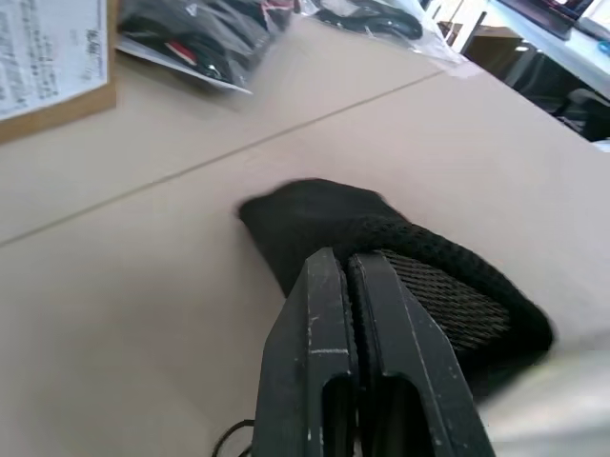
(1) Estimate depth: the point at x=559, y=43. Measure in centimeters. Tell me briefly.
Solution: It's 106.8 centimeters away.
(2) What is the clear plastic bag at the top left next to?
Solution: A cardboard box with a white label
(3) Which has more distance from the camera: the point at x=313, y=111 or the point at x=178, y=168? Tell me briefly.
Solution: The point at x=313, y=111, I'd say.
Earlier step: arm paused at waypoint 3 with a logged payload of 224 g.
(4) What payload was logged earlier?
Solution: The logged payload was 224 g.
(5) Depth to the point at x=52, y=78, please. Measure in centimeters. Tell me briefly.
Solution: Somewhere near 19.9 centimeters.
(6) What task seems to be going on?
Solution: The gripper seems to be picking up or moving a piece of black fabric on a table.
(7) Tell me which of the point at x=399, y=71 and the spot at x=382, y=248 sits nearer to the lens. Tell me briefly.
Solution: The spot at x=382, y=248.
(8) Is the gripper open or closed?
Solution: The gripper looks closed, or nearly so.
